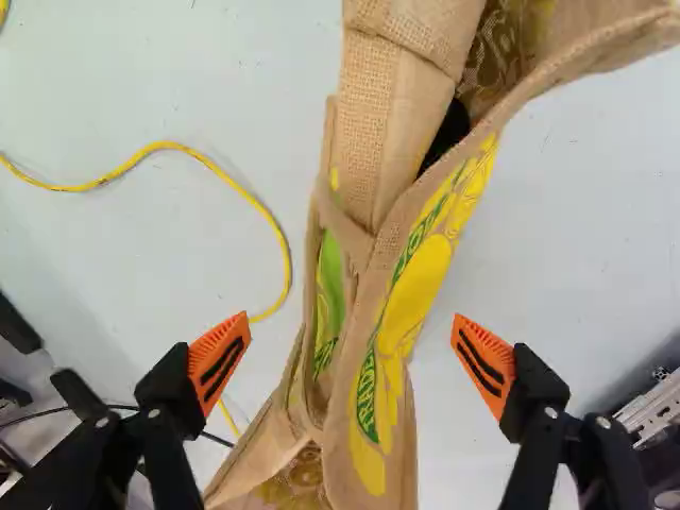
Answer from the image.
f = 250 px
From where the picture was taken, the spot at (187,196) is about 43.6 cm away.
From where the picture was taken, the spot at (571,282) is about 39.9 cm away.
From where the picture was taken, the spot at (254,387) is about 61.5 cm away.
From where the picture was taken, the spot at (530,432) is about 9.7 cm away.
